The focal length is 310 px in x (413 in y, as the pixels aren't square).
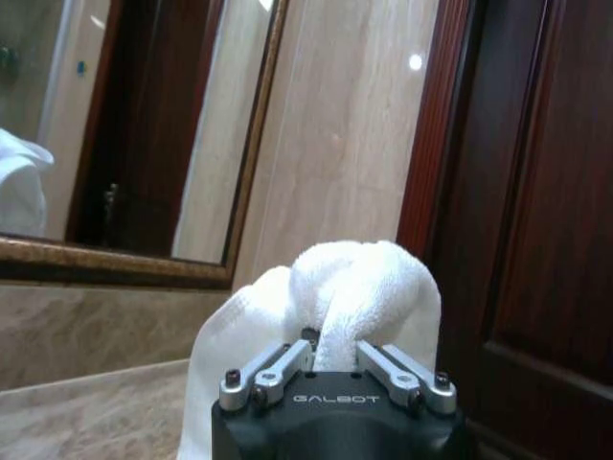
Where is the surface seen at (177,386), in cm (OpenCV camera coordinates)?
(-26.0, 22.7, 60.5)

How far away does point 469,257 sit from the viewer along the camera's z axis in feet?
2.307

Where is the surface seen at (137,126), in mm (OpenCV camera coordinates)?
(-768, -350, 1374)

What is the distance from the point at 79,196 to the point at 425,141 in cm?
144.9

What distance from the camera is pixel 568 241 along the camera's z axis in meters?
0.619

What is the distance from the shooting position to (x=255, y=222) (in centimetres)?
87.3

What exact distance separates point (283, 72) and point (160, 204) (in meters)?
0.613

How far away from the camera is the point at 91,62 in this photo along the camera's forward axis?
1496 millimetres

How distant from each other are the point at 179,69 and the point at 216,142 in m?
0.477

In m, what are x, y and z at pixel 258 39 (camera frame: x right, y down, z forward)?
(-0.164, -0.451, 0.970)

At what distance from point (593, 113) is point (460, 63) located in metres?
0.269

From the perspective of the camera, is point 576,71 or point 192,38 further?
point 192,38

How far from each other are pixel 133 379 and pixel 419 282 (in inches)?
22.71

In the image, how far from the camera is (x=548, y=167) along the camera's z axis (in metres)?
0.651

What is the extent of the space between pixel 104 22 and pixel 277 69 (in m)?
1.093

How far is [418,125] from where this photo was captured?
2.227 feet

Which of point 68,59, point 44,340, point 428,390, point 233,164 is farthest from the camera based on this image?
point 68,59

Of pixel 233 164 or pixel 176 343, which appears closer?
pixel 176 343

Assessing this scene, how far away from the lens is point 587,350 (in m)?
0.586

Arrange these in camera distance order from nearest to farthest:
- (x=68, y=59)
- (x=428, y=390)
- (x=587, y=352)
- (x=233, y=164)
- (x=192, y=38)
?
(x=428, y=390) < (x=587, y=352) < (x=233, y=164) < (x=192, y=38) < (x=68, y=59)

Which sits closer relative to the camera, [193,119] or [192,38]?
[193,119]

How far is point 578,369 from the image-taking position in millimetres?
589

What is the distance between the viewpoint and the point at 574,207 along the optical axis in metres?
0.621
